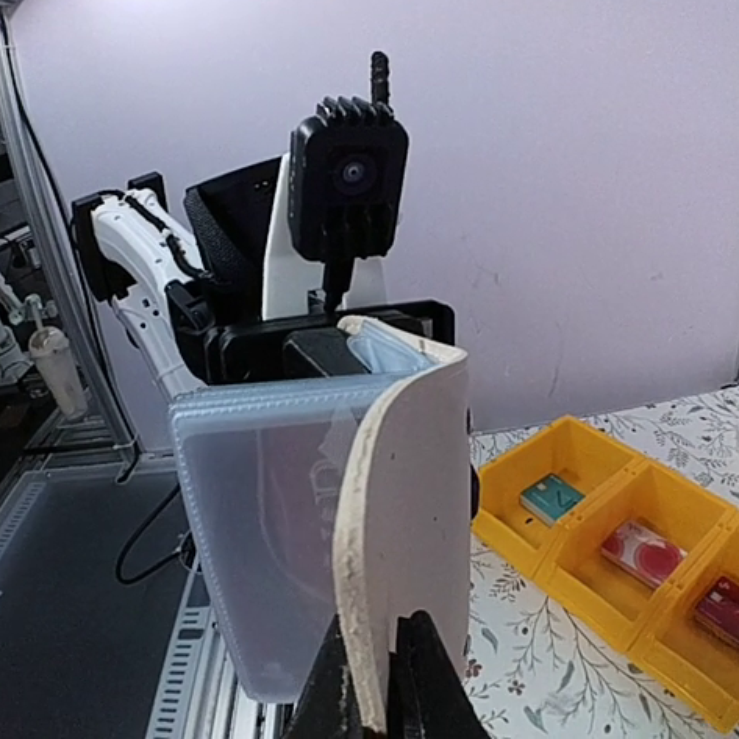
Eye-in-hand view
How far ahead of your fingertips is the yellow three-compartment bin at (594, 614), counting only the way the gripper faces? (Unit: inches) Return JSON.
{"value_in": 8.4}
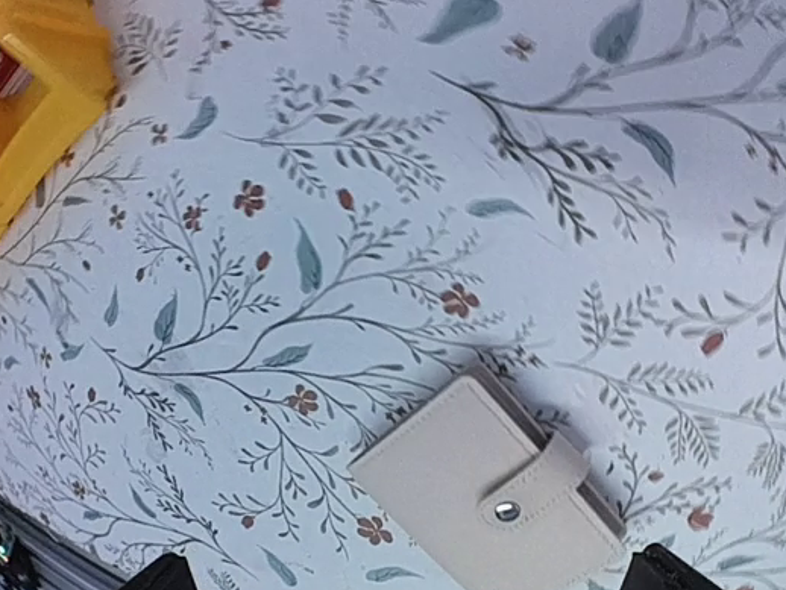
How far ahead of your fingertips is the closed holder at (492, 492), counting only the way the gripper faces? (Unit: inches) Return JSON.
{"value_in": 3.3}
